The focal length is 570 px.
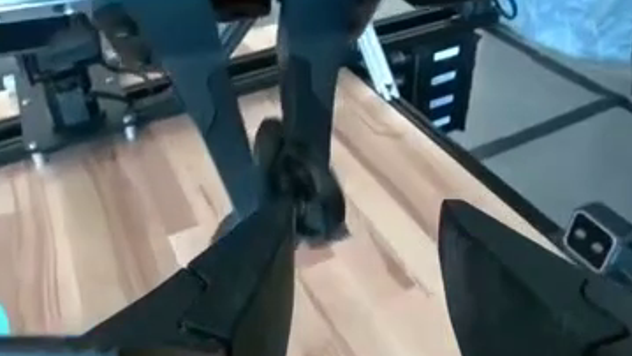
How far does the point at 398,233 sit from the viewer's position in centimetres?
56.8

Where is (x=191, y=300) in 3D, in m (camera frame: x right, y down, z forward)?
(-0.014, 0.014, 0.067)

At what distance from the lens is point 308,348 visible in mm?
469

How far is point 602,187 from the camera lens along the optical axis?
6.654ft

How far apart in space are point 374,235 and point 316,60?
42.2cm

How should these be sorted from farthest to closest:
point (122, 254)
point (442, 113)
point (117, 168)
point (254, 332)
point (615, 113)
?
point (615, 113)
point (442, 113)
point (117, 168)
point (122, 254)
point (254, 332)

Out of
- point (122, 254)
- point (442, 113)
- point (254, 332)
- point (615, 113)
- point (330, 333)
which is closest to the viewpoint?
point (254, 332)

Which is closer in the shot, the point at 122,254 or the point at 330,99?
the point at 330,99

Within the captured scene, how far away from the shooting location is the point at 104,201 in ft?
2.013

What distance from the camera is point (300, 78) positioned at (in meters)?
0.158

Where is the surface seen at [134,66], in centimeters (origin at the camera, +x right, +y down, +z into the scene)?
(-5.5, -3.4, 17.2)

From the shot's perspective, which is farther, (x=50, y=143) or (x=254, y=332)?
(x=50, y=143)

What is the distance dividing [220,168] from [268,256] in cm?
7.9

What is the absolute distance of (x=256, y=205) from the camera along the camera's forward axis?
159mm

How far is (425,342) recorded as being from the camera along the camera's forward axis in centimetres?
46.9

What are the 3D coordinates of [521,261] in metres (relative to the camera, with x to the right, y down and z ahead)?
(0.028, 0.011, 0.079)

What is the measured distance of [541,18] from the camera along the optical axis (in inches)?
122.25

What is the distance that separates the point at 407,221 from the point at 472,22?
0.485m

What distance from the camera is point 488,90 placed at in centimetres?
260.8

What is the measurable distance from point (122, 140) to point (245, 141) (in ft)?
1.944

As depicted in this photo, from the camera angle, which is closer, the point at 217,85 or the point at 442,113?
the point at 217,85

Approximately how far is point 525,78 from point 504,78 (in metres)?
0.100

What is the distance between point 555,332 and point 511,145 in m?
2.320
